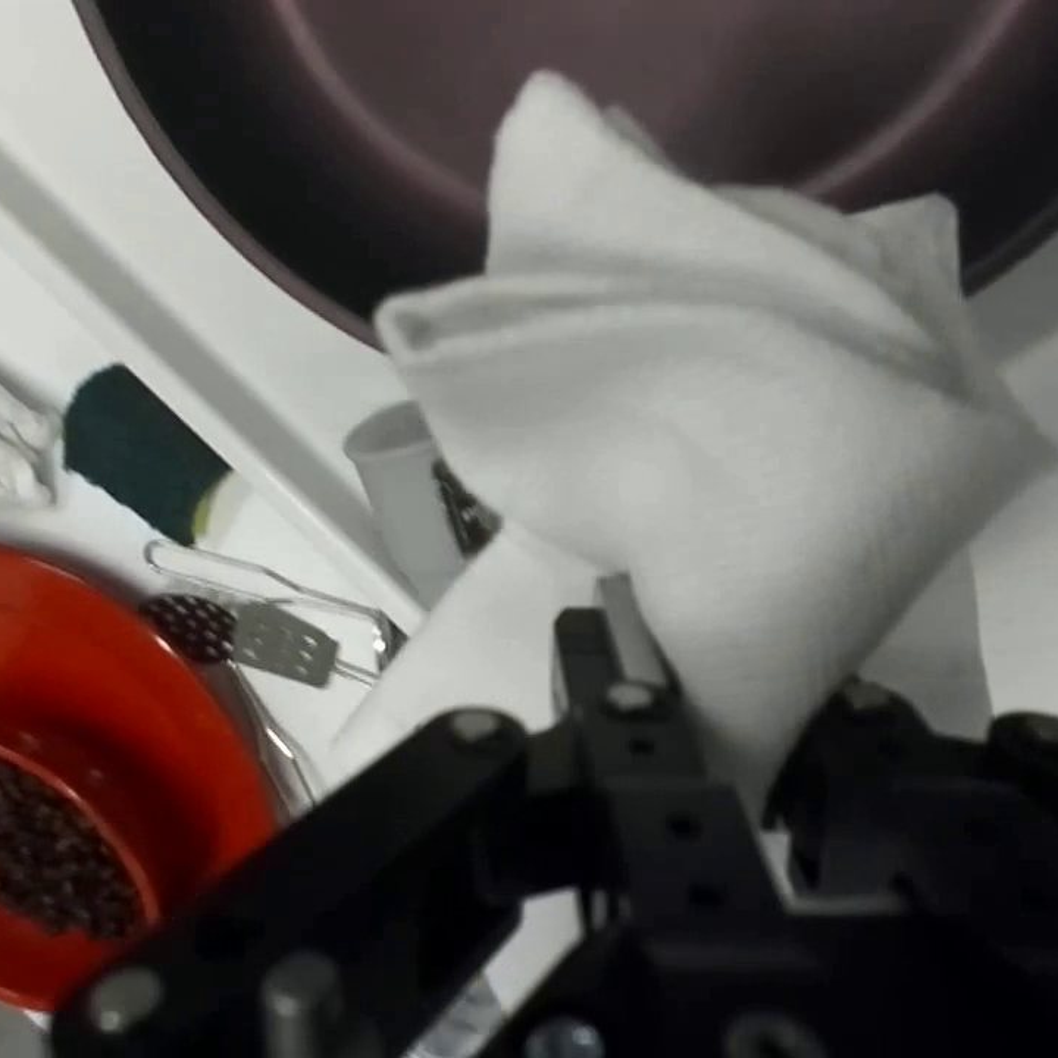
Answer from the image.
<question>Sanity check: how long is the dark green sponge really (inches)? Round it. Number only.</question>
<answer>3</answer>
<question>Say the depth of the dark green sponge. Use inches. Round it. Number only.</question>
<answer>17</answer>
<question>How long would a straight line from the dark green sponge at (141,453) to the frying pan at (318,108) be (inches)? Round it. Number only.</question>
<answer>6</answer>
